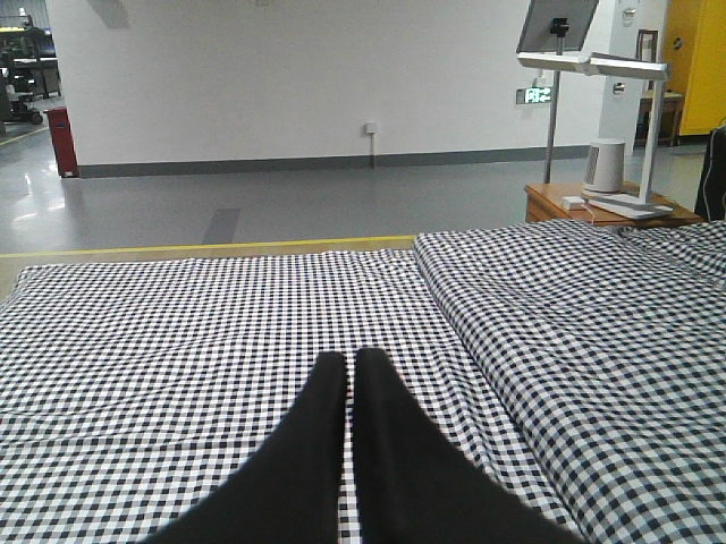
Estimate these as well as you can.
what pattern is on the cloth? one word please checkered
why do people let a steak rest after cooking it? so it stays juicy
Say whether the point at <32, 486> is located less than 1.5 m from the camera that shot this. Return a boolean. True
Find the distance between the point at <660, 421> and the spot seen at <171, 341>. (Unit: m) 0.827 m
Range to the spot seen at <171, 341>? (Unit: m) 1.089 m
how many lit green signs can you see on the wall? just one
Compare the depth of the point at <673, 445> and the point at <411, 303>; which is closer to the camera? The point at <673, 445>
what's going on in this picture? a dark, blurry gripper is over a wide surface covered in black and white cloth, with a pale wall and some equipment in the background.
